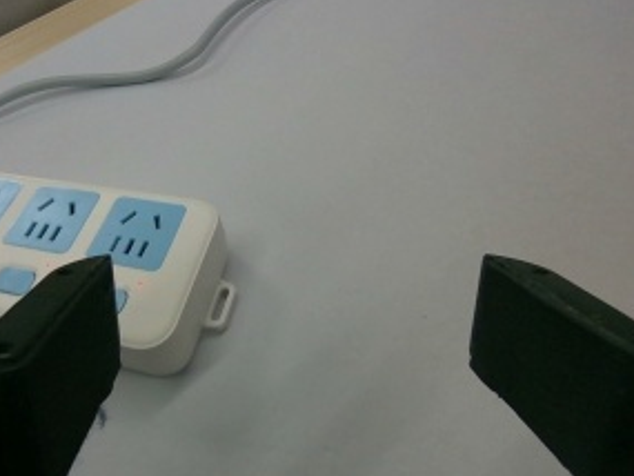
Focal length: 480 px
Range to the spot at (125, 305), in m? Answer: Roughly 0.175 metres.
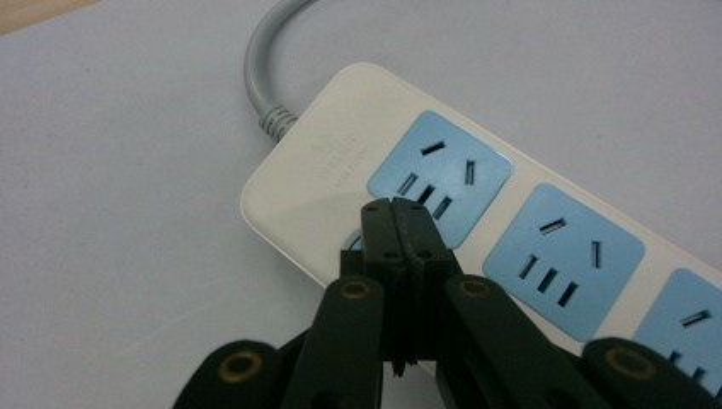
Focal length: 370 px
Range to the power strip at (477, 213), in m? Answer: Roughly 0.110 metres.
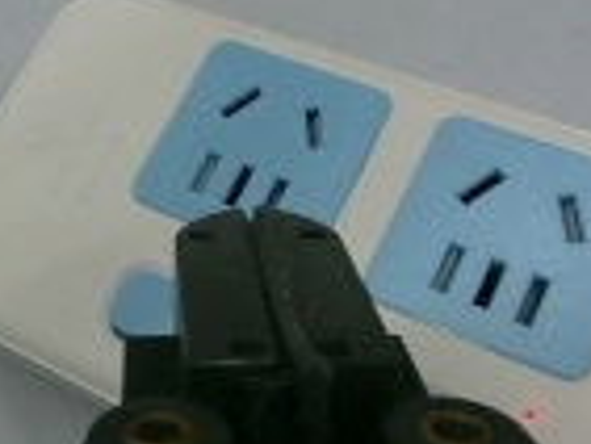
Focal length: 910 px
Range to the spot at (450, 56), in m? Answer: Roughly 0.189 metres.
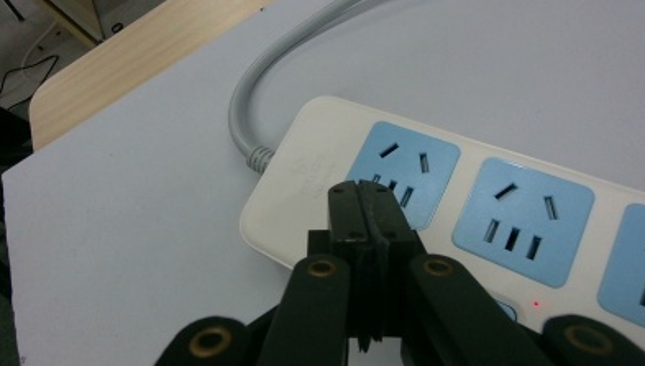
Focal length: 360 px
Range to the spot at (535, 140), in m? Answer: Roughly 0.149 metres.
